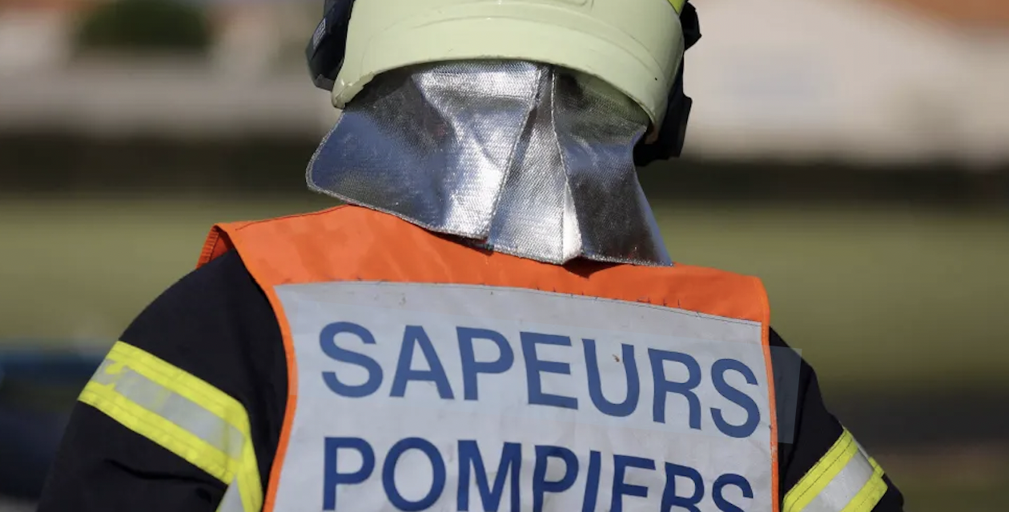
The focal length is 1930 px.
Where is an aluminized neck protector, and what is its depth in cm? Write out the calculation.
Location: (497, 160)
Edges: (334, 127), (640, 187)
Span in pixels = √((640 − 334)² + (187 − 127)²) = 312 px
Physical span ≈ 23.0 cm
Depth = focal length × physical span / span in pixels = 1930 × 23.0 / 312 = 142.3 cm
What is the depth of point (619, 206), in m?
1.465
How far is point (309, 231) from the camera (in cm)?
136.6
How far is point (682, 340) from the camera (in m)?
1.425
